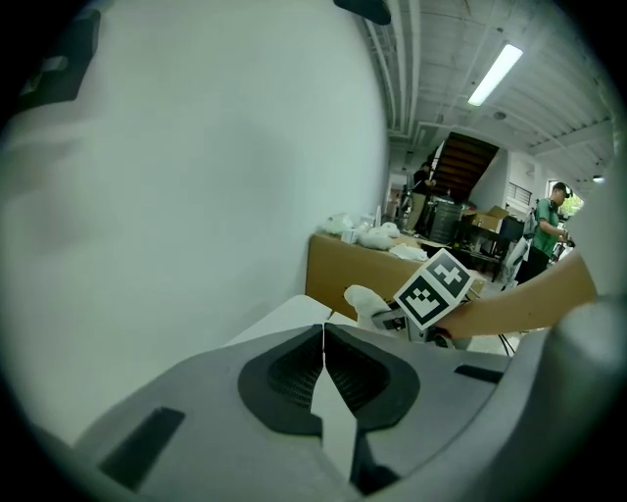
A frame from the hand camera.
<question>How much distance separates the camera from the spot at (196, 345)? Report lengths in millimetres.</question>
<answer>287 mm</answer>
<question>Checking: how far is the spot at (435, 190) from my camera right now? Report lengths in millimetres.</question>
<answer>3209 mm</answer>
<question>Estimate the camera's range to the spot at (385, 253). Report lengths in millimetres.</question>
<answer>559 mm</answer>
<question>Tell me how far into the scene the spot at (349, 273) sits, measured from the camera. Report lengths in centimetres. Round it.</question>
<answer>64 cm</answer>
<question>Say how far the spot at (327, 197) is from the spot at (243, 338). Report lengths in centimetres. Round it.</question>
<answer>72 cm</answer>
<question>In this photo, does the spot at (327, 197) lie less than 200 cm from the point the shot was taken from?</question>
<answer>yes</answer>
